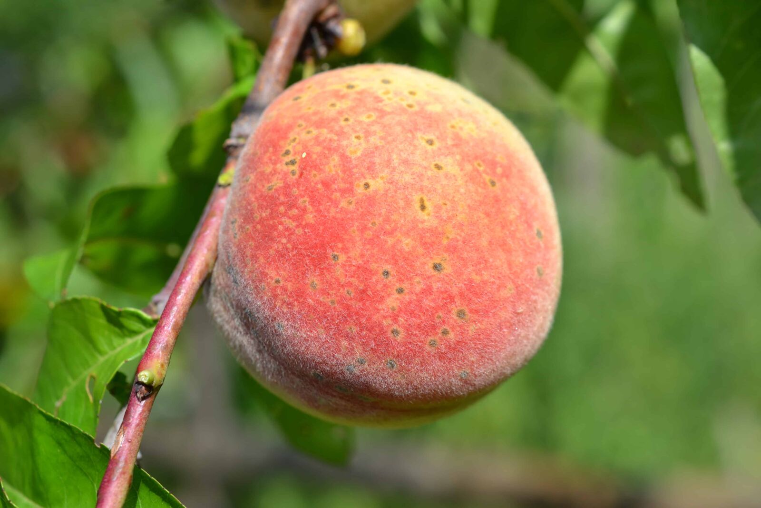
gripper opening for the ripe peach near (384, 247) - 6.9 cm
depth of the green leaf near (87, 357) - 21.8 cm
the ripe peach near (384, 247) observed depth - 19.4 cm
